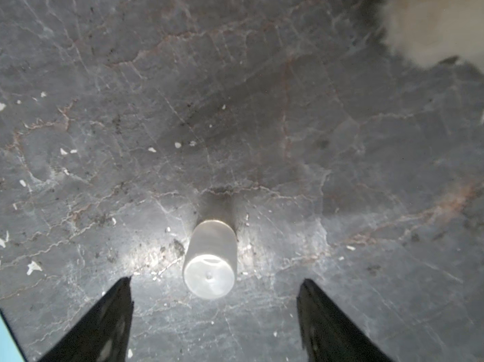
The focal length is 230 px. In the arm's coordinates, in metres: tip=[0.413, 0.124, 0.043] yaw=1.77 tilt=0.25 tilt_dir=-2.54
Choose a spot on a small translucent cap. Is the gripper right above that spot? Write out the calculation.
Small translucent cap: at (210, 261)
Going straight down, the gripper lands at: (215, 273)
Offset right in the image ~ -0.002 m
Offset up in the image ~ 0.005 m
Image right, in the arm's axes = (cos(yaw), sin(yaw)) = (cos(1.77), sin(1.77)) = (-0.198, 0.980)
Image up, in the arm's axes = (-sin(yaw), cos(yaw)) = (-0.980, -0.198)
Move = offset right * image right + offset up * image up = -0.002 * (-0.198, 0.980) + 0.005 * (-0.980, -0.198) = (-0.005, -0.003) m
Goal = tip + move = (0.413, 0.124) + (-0.005, -0.003) = (0.408, 0.121) m
Distance to move = sqrt((-0.005)**2 + (-0.003)**2) = 0.006 m
Lined up (within 0.02 m)? 0.006 < 0.02, so yes
